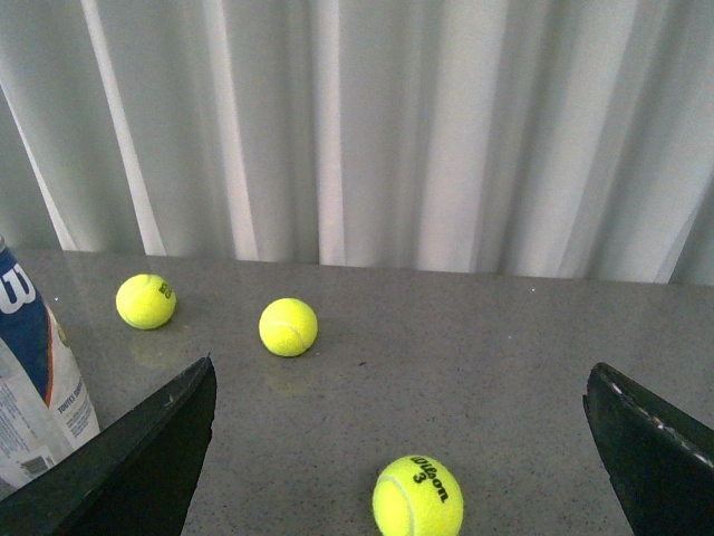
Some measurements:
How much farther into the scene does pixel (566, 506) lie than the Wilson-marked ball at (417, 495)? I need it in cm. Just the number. 6.0
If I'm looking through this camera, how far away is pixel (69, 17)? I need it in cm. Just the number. 56.9
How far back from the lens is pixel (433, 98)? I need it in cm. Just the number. 59.2
